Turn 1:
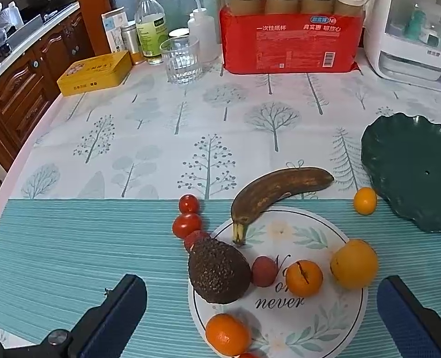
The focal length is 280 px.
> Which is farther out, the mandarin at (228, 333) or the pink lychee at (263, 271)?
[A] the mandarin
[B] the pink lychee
[B] the pink lychee
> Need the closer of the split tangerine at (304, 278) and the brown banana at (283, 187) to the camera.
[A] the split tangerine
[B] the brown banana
[A] the split tangerine
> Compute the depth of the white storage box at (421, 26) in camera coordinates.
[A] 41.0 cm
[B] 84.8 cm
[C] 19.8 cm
[A] 41.0 cm
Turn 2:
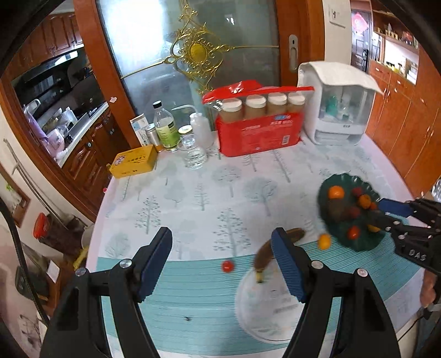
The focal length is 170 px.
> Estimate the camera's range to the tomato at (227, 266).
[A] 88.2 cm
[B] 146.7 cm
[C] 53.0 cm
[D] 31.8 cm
[D] 31.8 cm
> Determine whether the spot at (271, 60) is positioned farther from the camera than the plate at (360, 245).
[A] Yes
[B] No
[A] Yes
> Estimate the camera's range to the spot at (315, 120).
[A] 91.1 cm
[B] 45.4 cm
[B] 45.4 cm
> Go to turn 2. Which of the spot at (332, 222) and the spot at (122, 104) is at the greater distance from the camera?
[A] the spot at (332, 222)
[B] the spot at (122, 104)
[B] the spot at (122, 104)
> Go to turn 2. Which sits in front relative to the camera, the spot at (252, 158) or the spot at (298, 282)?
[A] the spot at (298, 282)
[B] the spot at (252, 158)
[A] the spot at (298, 282)
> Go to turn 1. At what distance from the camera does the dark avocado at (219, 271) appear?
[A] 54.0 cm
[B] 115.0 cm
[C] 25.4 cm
[C] 25.4 cm
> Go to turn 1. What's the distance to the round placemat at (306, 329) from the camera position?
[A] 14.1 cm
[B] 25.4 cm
[B] 25.4 cm
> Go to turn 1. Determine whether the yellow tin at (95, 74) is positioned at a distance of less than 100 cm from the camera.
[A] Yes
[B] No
[A] Yes
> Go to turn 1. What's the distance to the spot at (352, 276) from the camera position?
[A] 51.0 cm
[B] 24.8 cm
[B] 24.8 cm
